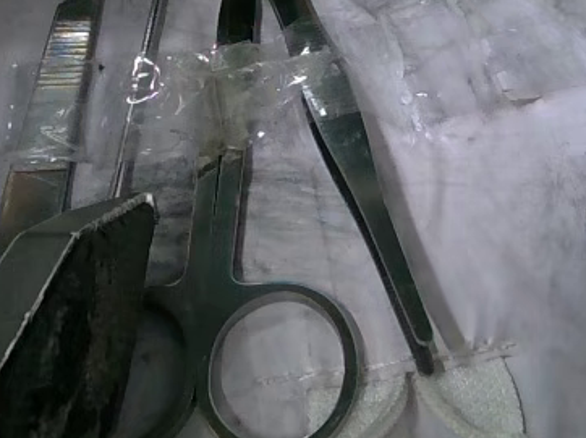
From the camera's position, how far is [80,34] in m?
0.136

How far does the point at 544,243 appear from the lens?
4.05 inches

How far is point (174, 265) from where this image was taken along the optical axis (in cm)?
10.5

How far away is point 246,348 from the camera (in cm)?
9.7

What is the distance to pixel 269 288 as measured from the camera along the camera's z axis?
0.333 ft

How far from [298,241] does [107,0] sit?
7.9cm

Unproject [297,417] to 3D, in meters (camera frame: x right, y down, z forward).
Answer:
(0.001, 0.028, 0.091)

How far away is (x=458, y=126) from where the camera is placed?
0.385 ft

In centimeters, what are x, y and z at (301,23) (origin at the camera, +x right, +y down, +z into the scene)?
(0.2, -4.4, 13.9)

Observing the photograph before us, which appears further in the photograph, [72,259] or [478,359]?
[478,359]

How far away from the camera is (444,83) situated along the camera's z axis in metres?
0.124

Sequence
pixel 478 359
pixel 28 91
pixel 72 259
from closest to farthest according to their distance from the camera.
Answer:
pixel 72 259 → pixel 478 359 → pixel 28 91

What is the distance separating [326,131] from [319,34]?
30 millimetres

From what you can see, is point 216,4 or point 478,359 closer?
point 478,359

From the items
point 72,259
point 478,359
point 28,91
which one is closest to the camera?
point 72,259

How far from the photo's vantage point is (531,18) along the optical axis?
13.3 centimetres

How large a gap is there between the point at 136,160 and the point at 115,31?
39mm

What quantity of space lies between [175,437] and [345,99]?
0.068m

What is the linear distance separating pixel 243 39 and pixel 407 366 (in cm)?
7.8

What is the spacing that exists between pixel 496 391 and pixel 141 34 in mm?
102

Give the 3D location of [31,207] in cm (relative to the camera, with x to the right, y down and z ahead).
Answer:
(-4.4, -0.2, 10.7)

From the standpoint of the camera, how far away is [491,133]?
0.116 metres

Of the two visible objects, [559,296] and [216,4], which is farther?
[216,4]
